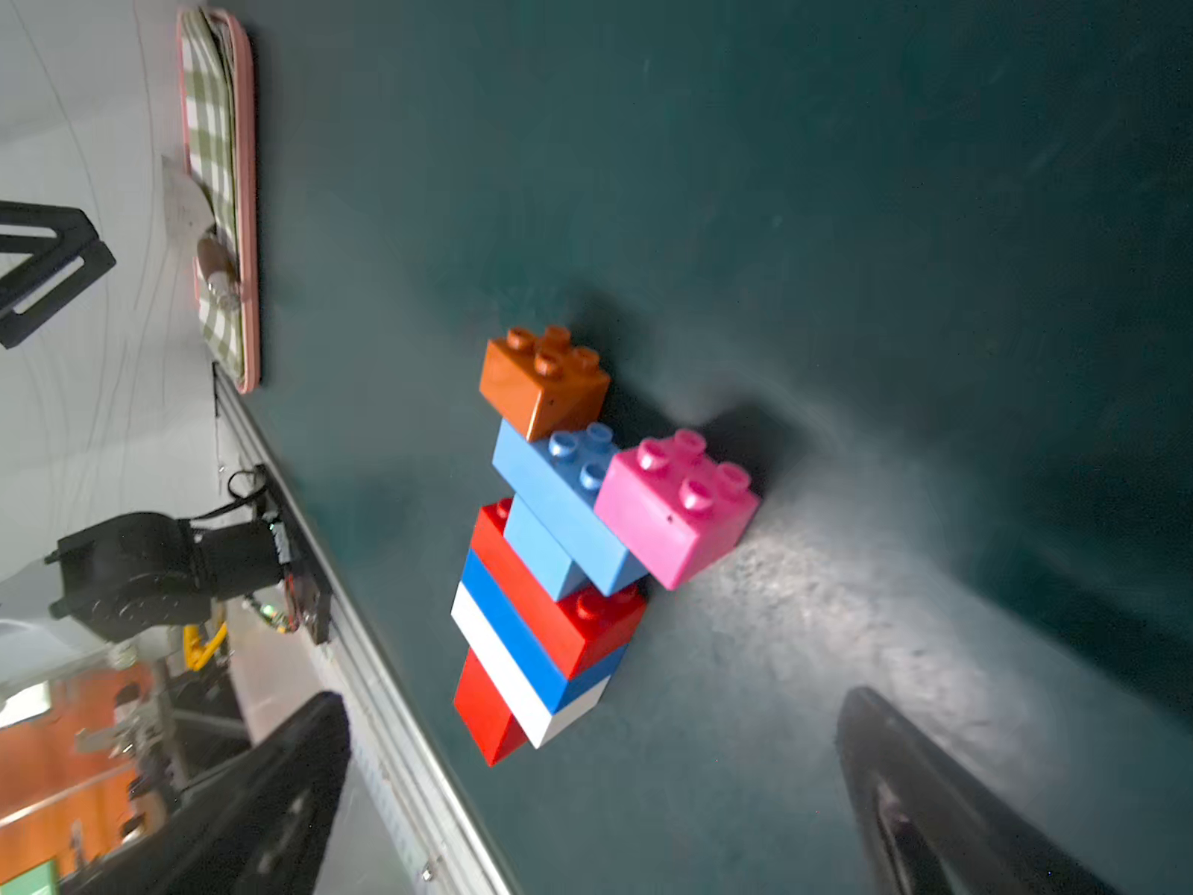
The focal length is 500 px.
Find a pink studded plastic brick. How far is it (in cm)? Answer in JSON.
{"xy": [675, 505], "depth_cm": 13.0}
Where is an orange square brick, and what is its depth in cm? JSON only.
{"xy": [541, 380], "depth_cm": 16.2}
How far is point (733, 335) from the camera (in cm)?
14.5
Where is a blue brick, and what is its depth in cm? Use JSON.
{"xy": [551, 470], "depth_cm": 16.2}
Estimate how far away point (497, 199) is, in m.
0.21
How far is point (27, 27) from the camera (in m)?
0.43
